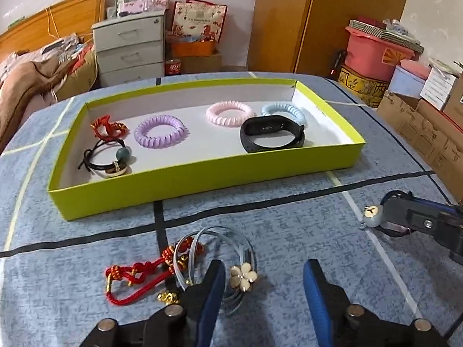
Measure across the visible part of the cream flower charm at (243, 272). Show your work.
Real span ≈ 1.6 cm
Opposite edges: (242, 291), (244, 262)
Apparent span = √((244 - 242)² + (291 - 262)²) = 29 px
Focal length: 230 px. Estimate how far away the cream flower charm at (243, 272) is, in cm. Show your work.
Distance from the camera = focal length · real span / apparent span = 230 · 1.6 / 29 = 12.7 cm
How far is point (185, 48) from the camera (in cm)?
117.4
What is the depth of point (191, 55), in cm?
122.6
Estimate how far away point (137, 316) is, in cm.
11.0
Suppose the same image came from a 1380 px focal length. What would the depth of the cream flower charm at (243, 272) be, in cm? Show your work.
Distance from the camera = focal length · real span / apparent span = 1380 · 1.6 / 29 = 76.1 cm
